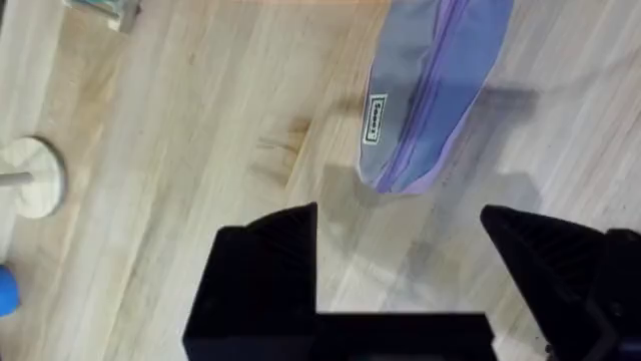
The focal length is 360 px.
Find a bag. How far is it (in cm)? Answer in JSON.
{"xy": [431, 91], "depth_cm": 24.6}
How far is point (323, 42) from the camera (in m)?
0.347
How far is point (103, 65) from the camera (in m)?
0.412
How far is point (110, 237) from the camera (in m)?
0.437
